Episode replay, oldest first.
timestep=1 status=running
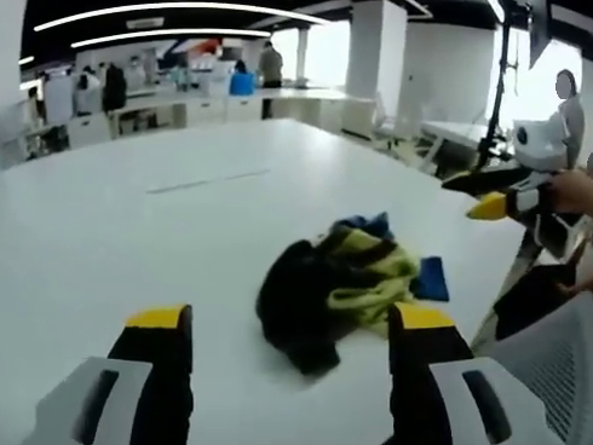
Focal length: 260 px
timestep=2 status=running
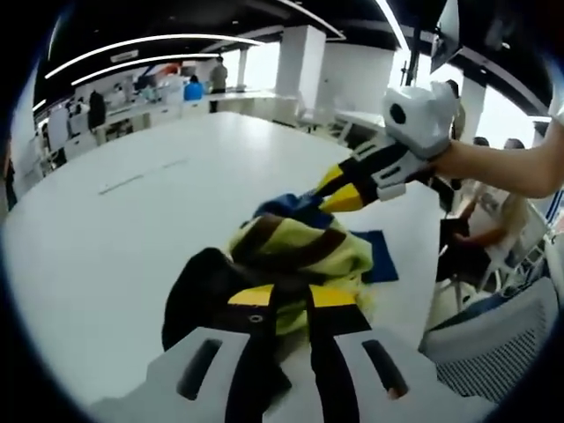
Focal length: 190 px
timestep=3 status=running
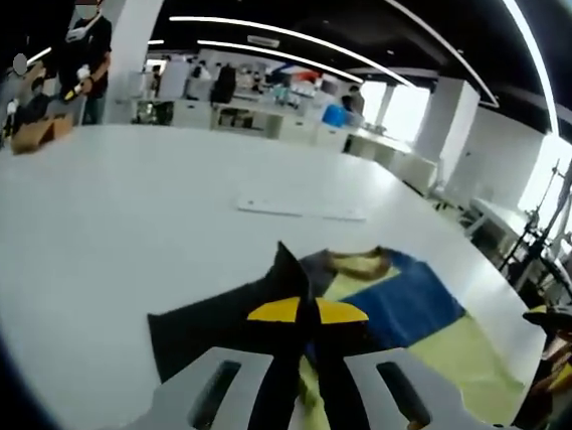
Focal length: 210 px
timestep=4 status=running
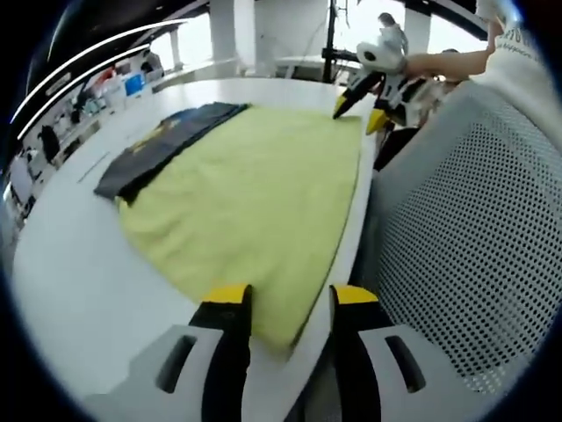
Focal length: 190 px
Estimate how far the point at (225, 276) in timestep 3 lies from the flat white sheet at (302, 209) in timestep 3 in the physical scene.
0.239 m
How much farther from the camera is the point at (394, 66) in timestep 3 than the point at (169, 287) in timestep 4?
3.928 m
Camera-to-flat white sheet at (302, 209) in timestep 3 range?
0.455 m
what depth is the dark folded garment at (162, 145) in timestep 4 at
0.259 m
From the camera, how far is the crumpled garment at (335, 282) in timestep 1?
0.263 m
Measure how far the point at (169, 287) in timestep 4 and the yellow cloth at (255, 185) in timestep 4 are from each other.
0.131 m
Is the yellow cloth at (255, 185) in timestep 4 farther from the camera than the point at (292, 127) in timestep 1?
nope
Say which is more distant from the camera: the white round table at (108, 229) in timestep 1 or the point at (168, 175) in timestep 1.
the point at (168, 175) in timestep 1
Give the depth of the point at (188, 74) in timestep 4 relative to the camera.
2.012 m
